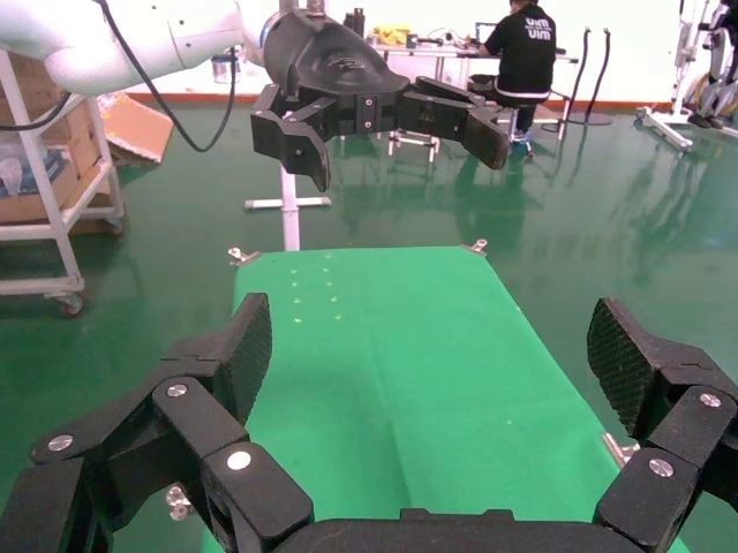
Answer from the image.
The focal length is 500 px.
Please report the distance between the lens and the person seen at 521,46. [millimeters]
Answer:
2631
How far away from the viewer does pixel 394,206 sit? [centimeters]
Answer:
246.2
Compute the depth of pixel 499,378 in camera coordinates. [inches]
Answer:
35.2
